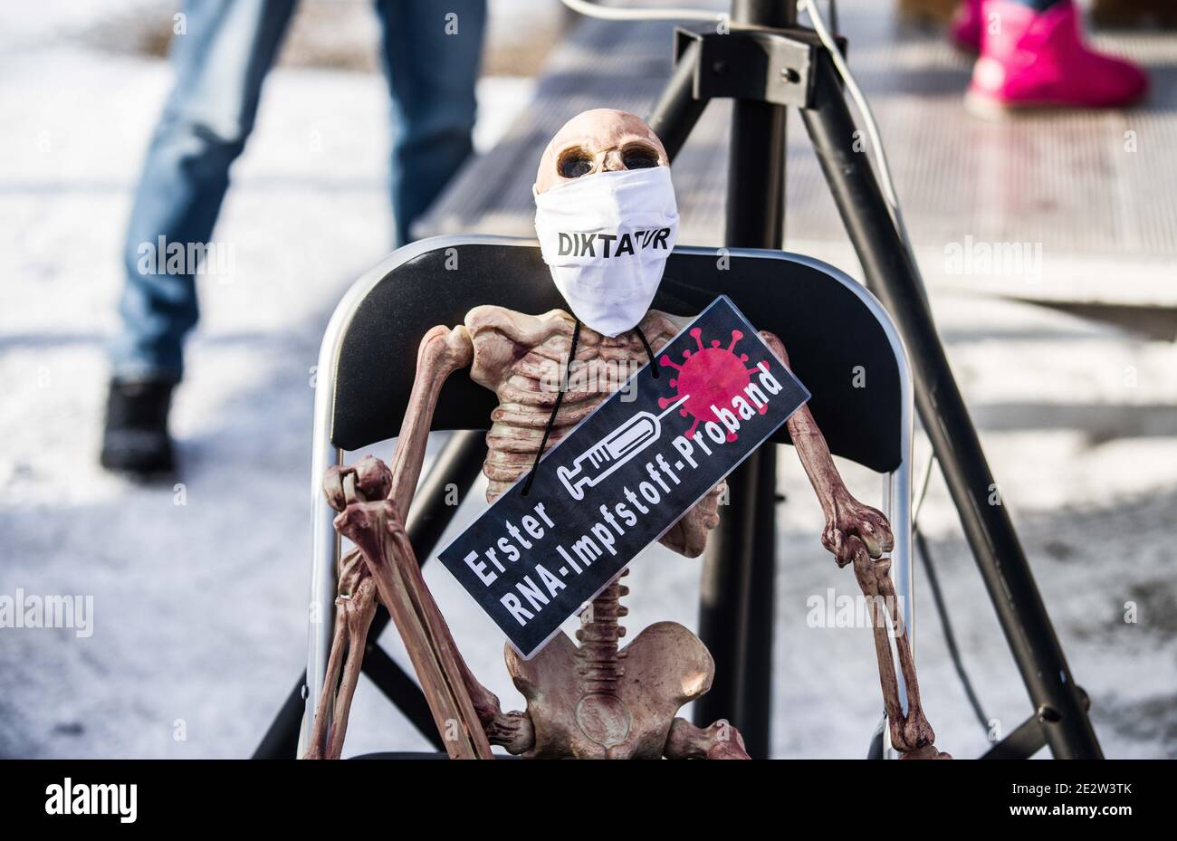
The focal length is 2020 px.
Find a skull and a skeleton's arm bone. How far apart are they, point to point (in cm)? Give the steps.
Skull: pixel (598, 148), depth ≈ 150.0 cm
Skeleton's arm bone: pixel (831, 488), depth ≈ 151.5 cm
Offset across the image ≈ 30.8 cm
Depth offset = 151.5 − 150.0 = 1.5 cm
Distance = √(offset across the image² + depth offset²) = √(30.8² + 1.5²) = 30.8 cm
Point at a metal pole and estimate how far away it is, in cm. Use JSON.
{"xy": [949, 424], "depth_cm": 170.7}
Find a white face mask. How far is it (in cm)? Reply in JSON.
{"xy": [608, 243], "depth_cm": 149.2}
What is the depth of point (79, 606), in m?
2.447
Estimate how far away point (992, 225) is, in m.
2.547
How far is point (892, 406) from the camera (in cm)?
161.8
